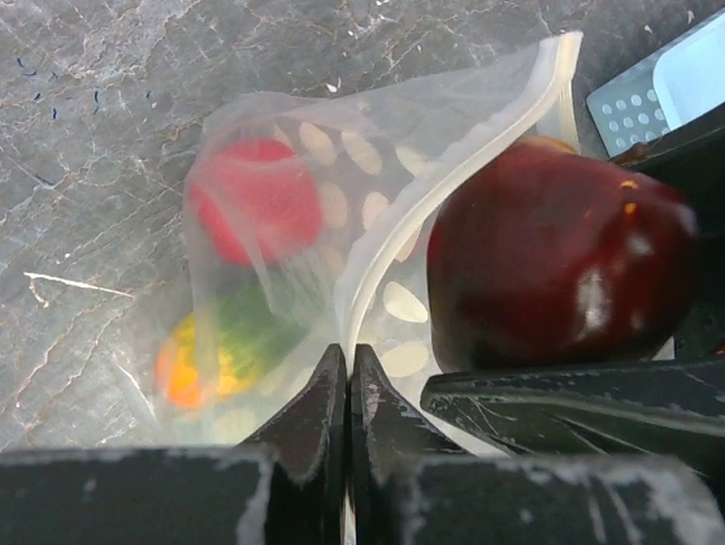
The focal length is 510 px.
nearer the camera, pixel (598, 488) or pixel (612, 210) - pixel (598, 488)
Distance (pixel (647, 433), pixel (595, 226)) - 48 millimetres
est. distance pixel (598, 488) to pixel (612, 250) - 101 millimetres
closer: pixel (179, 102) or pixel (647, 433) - pixel (647, 433)
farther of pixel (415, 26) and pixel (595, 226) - pixel (415, 26)
